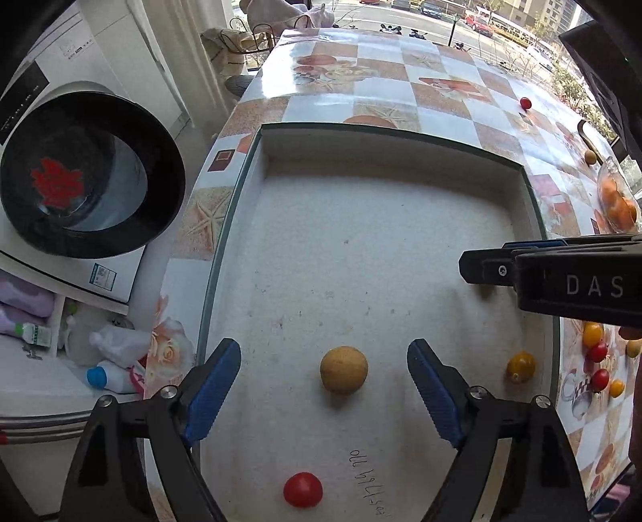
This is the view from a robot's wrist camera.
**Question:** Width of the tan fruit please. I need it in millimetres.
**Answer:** Approximately 24 mm.

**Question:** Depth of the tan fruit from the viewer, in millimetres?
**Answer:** Approximately 112 mm.

